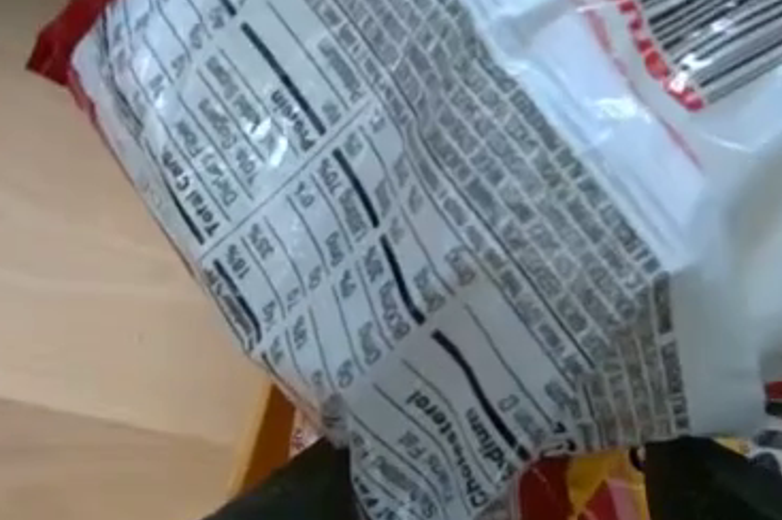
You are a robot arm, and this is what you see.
The sideways and vertical offset from the gripper's axis to the red-and-white packet near x=614, y=209 is 8 mm to the right and 43 mm up.
